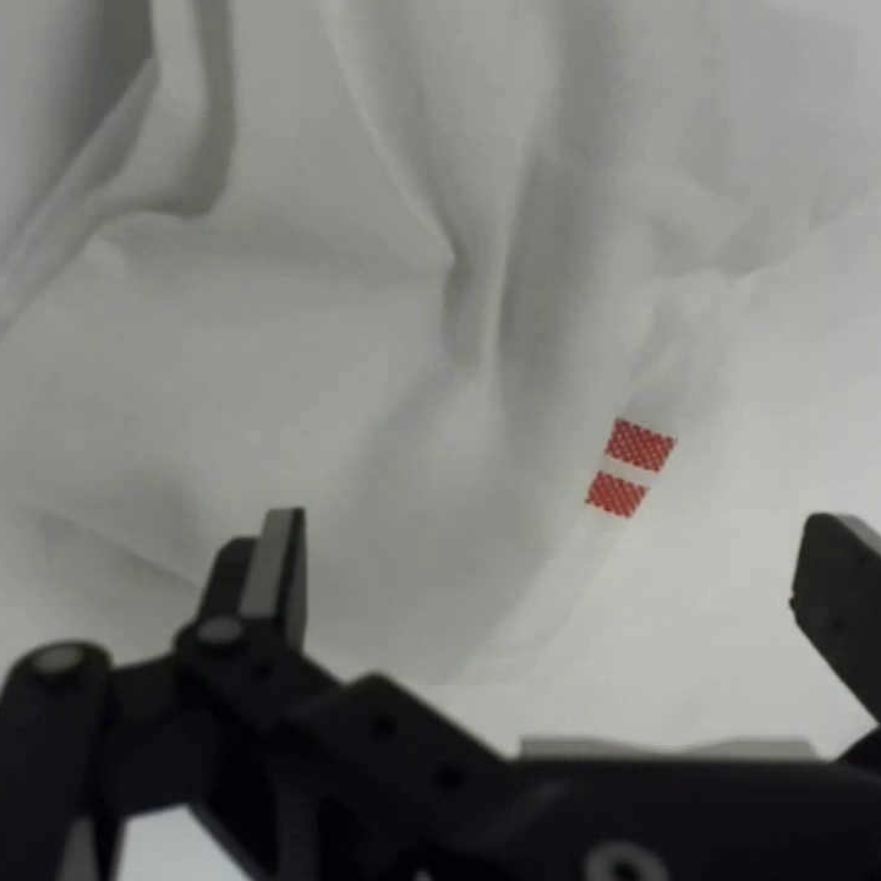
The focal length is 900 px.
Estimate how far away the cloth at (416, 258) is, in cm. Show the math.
True size ≈ 15.9 cm
Opposite edges: (136, 84), (687, 428)
Size in pixels = √((687 - 136)² + (428 - 84)²) = 650 px
Distance = focal length × true size / size in pixels = 900 × 15.9 / 650 = 22.0 cm
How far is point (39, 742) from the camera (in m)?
0.090
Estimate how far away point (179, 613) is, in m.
0.236
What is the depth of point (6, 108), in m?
0.177
